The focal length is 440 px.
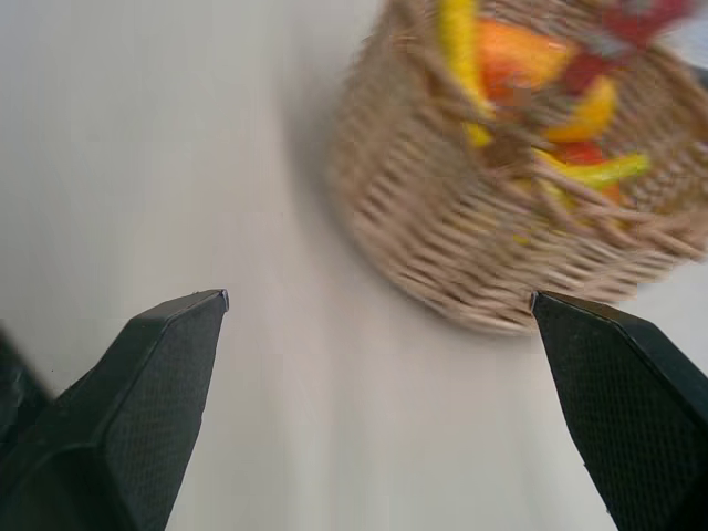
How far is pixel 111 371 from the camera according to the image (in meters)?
0.062

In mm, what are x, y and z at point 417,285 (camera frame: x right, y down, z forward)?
(34, 10, 214)

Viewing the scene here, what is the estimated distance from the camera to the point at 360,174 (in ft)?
0.681

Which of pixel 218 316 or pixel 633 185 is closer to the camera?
pixel 218 316

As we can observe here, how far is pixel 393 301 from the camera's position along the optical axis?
226 millimetres

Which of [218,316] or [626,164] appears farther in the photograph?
[626,164]

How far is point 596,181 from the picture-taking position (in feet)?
0.722

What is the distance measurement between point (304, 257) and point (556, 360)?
0.151 meters

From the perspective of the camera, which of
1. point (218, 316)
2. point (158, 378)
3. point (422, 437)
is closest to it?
point (158, 378)

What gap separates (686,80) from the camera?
0.248 m

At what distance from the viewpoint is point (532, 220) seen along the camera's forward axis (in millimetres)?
161

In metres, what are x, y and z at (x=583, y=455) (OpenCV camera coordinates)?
(0.043, 0.035, 0.080)

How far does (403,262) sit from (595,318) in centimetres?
13.4

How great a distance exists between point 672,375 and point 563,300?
3.0cm

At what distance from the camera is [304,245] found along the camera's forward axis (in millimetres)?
229

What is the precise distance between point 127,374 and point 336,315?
15.5cm

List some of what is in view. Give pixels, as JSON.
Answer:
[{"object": "basket", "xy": [521, 188]}]

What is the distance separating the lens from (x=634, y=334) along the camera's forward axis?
2.74 inches
